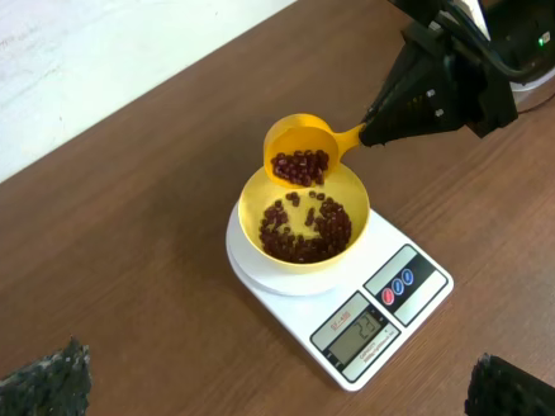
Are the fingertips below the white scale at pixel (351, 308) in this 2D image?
yes

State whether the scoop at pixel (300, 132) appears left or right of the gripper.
right

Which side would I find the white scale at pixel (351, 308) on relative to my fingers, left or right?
right

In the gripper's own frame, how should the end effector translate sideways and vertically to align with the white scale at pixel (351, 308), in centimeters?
6.2 centimeters right; 16.7 centimeters down

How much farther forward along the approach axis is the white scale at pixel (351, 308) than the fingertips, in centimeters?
24.7 centimeters

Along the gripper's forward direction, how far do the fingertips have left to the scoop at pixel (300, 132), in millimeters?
255 millimeters

